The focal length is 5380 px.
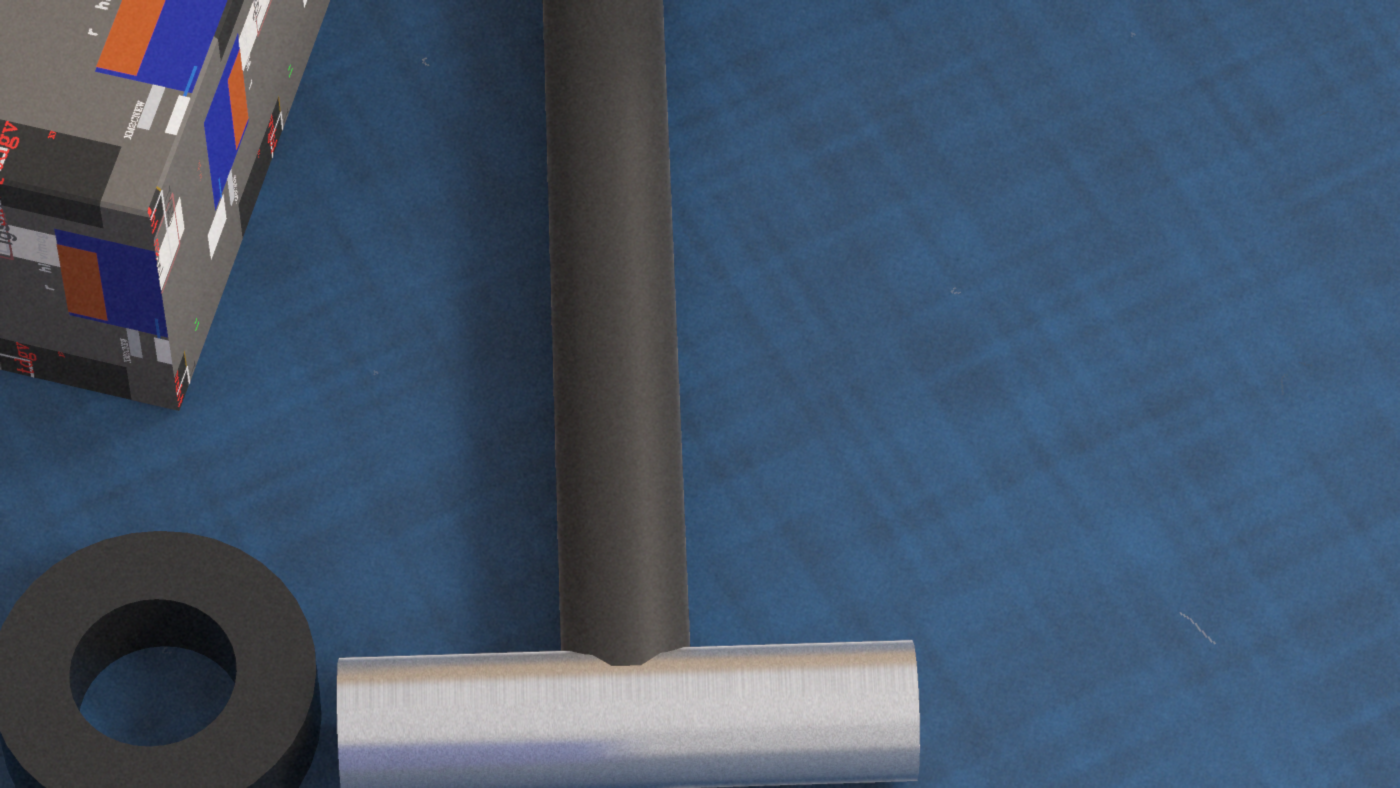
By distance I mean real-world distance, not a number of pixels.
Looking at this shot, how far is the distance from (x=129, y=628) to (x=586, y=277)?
11.5 cm

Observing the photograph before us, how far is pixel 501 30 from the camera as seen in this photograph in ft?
3.71

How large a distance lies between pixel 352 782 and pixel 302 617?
3.6 cm

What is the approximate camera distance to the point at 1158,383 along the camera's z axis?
1.09 meters

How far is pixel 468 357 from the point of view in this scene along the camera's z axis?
42.85 inches

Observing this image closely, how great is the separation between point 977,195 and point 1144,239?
1.40 inches

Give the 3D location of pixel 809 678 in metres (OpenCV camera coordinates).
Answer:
(0.021, 0.054, 1.020)

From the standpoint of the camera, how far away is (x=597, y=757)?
101.9 centimetres

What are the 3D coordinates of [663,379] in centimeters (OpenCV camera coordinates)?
(-0.7, -0.3, 106.1)

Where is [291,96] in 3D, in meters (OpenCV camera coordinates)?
(-0.085, -0.062, 1.117)

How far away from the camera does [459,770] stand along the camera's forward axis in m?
1.02

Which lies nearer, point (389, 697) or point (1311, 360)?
point (389, 697)

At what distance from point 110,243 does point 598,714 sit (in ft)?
0.43

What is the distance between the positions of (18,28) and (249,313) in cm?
8.5

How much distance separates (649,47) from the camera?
3.616ft

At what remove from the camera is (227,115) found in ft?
3.49

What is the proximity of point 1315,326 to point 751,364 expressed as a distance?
4.53 inches

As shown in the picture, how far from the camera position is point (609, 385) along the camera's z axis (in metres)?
1.05

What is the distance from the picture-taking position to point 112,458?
107.6 cm

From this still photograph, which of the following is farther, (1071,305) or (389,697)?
(1071,305)
